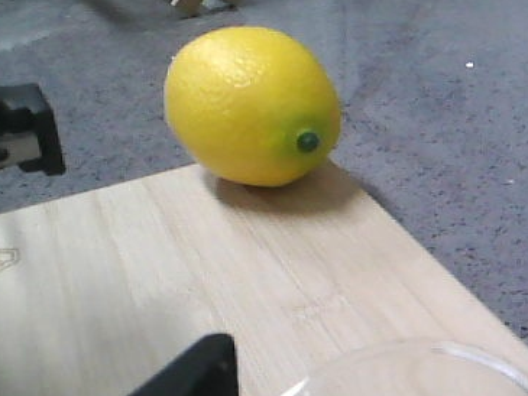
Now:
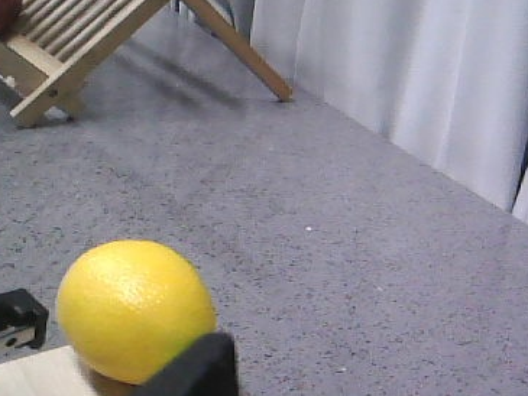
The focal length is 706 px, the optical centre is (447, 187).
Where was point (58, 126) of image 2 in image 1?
[218, 13]
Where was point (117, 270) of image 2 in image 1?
[215, 48]
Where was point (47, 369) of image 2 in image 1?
[170, 183]
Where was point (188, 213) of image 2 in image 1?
[340, 63]
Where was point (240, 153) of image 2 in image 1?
[397, 13]
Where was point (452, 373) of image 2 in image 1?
out of view
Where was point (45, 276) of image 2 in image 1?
hidden
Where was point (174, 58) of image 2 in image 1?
out of view
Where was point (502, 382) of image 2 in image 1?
out of view
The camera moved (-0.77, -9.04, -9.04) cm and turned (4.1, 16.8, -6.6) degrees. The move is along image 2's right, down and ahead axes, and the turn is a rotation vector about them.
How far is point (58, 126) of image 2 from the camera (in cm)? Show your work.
Match in image 1: (218, 13)
Lens distortion: small
With the camera's turn undone = (218, 13) rotated by (-4.1, -16.8, 6.6) degrees = (-12, 3)
Shift in y = 3 - 126 = -123 px
Pixels from centre = 3 - 187 = -184 px
Depth = (focal length · move down - pixels from centre · move ahead) / shift = (706 · (-9.04) - (-184) · (-9.04)) / (-123) = (-6382.24 - 1663.36) / (-123) = -8045.6 / (-123) = 65.4 cm
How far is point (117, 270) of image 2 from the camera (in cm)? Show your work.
Match in image 1: (215, 48)
Lens distortion: small
With the camera's turn undone = (215, 48) rotated by (-4.1, -16.8, 6.6) degrees = (-23, 41)
Shift in y = 41 - 270 = -229 px
Pixels from centre = 41 - 187 = -146 px
Depth = (focal length · move down - pixels from centre · move ahead) / shift = (706 · (-9.04) - (-146) · (-9.04)) / (-229) = (-6382.24 - 1319.84) / (-229) = -7702.08 / (-229) = 33.6 cm
